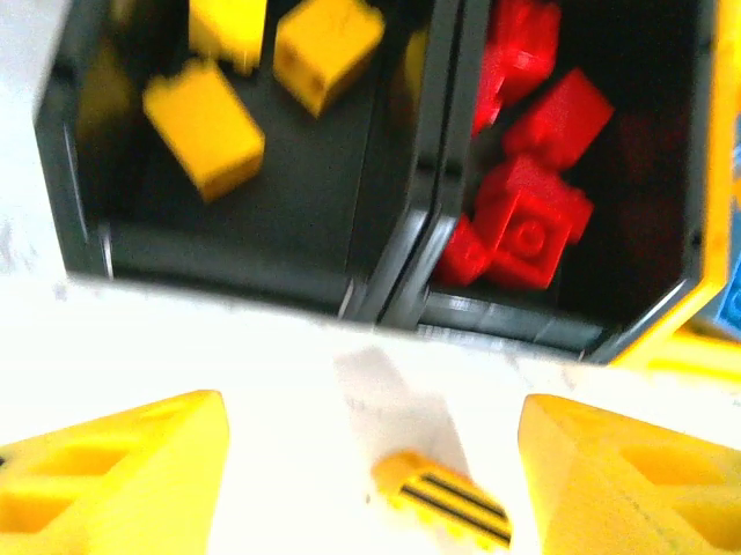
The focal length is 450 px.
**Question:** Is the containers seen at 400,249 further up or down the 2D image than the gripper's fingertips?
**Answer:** The containers seen at 400,249 is further up in the 2D image.

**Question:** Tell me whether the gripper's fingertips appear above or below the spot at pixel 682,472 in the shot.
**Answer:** The gripper's fingertips appear above the spot at pixel 682,472 in the shot.

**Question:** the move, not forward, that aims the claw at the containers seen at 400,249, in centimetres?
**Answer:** 0.9 centimeters to the right and 0.2 centimeters up in the gripper frame.

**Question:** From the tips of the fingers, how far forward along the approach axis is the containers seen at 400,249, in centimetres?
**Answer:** 7.6 centimeters in the pointing direction.

